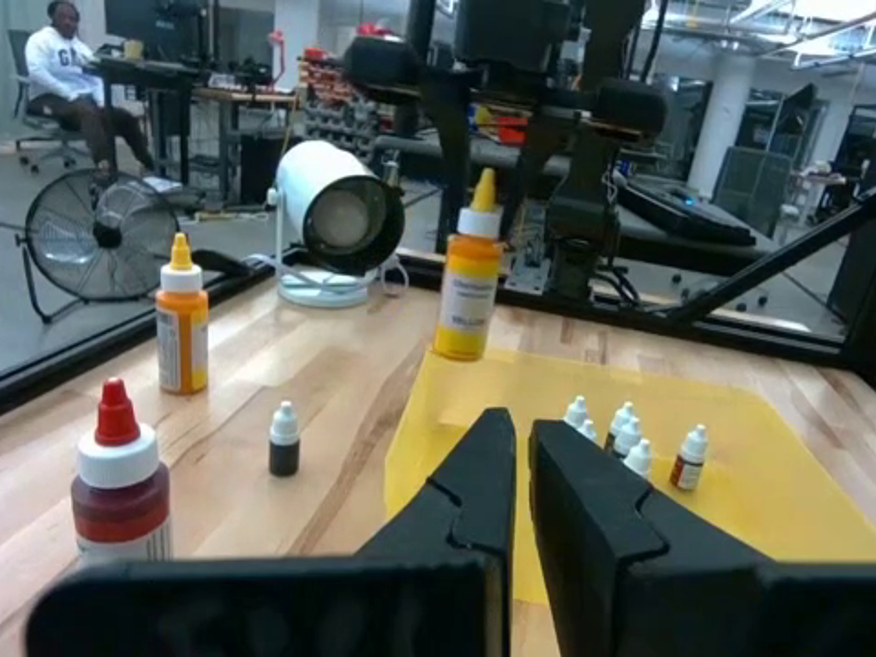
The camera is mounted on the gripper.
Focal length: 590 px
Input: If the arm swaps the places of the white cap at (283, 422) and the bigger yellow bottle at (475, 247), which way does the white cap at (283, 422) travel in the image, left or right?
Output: Right.
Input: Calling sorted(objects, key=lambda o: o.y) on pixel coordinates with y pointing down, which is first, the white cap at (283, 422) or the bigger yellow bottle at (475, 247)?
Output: The bigger yellow bottle.
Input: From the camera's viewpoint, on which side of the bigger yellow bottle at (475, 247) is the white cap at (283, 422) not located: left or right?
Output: Right.
